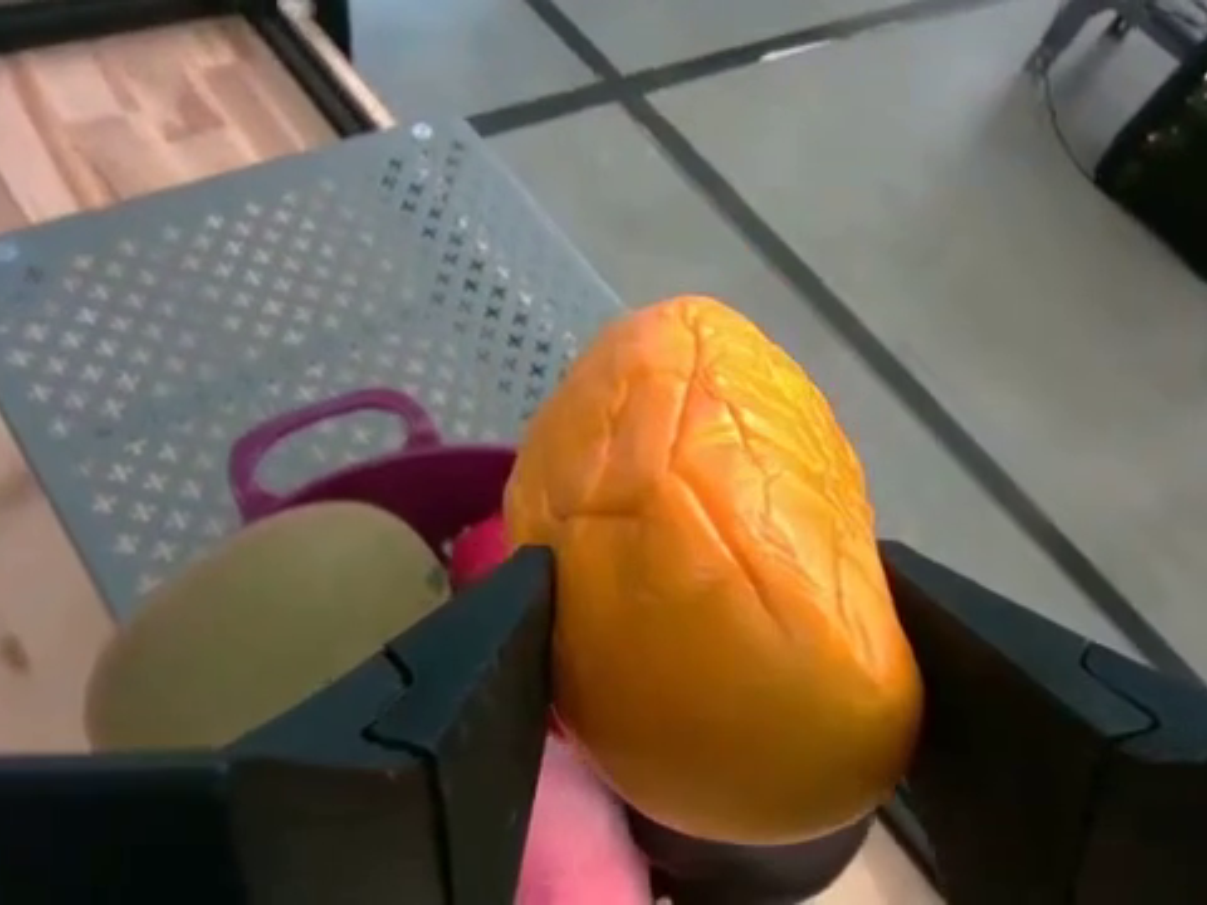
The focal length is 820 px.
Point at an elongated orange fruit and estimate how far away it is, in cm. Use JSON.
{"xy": [735, 667], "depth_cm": 8.2}
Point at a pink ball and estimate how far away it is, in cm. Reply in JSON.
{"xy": [479, 539], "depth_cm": 20.8}
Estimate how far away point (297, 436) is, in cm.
28.3
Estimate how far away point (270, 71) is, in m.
0.558
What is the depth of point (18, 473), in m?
0.383
